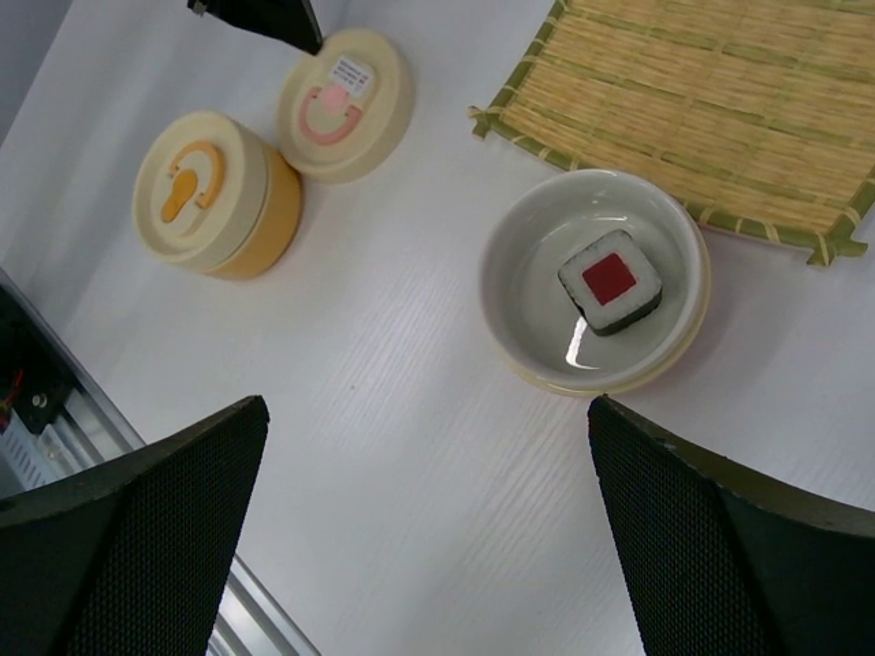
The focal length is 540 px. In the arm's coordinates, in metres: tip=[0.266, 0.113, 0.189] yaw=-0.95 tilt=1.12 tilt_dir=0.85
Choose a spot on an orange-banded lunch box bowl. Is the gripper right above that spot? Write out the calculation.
Orange-banded lunch box bowl: at (216, 194)
Going straight down, the gripper lands at: (555, 424)
Error right in the picture ≈ -0.217 m
Error up in the picture ≈ 0.158 m
Picture right, in the arm's axes = (cos(yaw), sin(yaw)) = (cos(-0.95), sin(-0.95)) = (0.582, -0.813)
Picture up, in the arm's axes = (-sin(yaw), cos(yaw)) = (0.813, 0.582)
Move = error right × picture right + error up × picture up = -0.217 × (0.582, -0.813) + 0.158 × (0.813, 0.582) = (0.002, 0.268) m
New position = tip + move = (0.266, 0.113) + (0.002, 0.268) = (0.268, 0.381) m
Length of the move = √(0.002² + 0.268²) = 0.268 m
Lined up (within 0.02 m)? 0.268 ≥ 0.02, so no
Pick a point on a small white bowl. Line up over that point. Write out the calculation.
Small white bowl: at (536, 324)
Going straight down, the gripper lands at: (555, 424)
Error right in the picture ≈ -0.005 m
Error up in the picture ≈ 0.056 m
Picture right, in the arm's axes = (cos(yaw), sin(yaw)) = (cos(-0.95), sin(-0.95)) = (0.582, -0.813)
Picture up, in the arm's axes = (-sin(yaw), cos(yaw)) = (0.813, 0.582)
Move = error right × picture right + error up × picture up = -0.005 × (0.582, -0.813) + 0.056 × (0.813, 0.582) = (0.043, 0.037) m
New position = tip + move = (0.266, 0.113) + (0.043, 0.037) = (0.309, 0.150) m
Length of the move = √(0.043² + 0.037²) = 0.057 m
Lined up before moving (within 0.02 m)? 0.057 ≥ 0.02, so no
